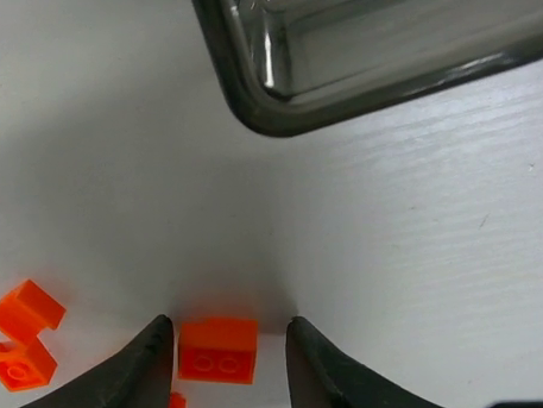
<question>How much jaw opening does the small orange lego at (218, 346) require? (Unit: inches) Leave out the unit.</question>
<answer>0.9</answer>
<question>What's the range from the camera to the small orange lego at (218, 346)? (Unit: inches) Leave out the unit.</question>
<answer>5.6</answer>
